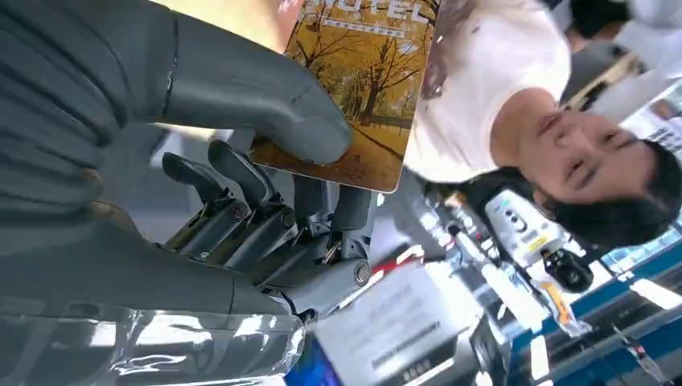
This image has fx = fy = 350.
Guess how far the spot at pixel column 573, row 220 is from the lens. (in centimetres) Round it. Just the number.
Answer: 52
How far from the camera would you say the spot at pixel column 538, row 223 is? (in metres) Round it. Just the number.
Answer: 1.61
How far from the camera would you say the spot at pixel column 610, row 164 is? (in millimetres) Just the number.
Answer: 482
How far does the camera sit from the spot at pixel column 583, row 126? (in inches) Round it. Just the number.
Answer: 20
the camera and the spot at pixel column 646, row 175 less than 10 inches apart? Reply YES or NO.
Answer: NO
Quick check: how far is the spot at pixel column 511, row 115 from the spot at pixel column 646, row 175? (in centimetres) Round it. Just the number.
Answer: 23
